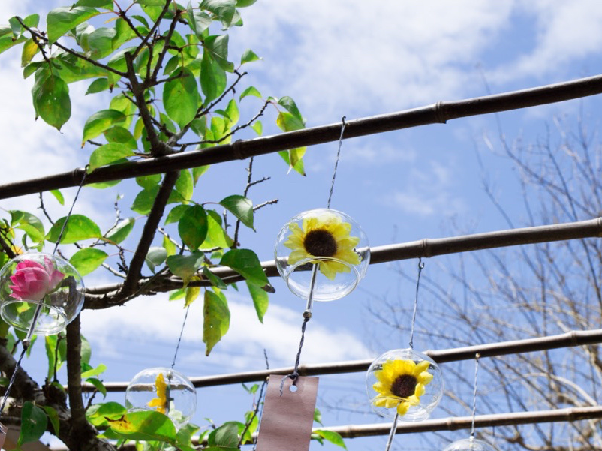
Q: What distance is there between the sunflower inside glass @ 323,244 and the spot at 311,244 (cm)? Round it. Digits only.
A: 1
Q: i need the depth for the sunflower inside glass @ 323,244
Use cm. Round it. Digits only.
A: 116
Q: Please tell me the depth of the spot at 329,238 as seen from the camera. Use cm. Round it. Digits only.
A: 117
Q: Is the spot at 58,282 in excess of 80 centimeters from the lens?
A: yes
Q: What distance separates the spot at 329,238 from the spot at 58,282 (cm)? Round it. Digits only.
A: 25
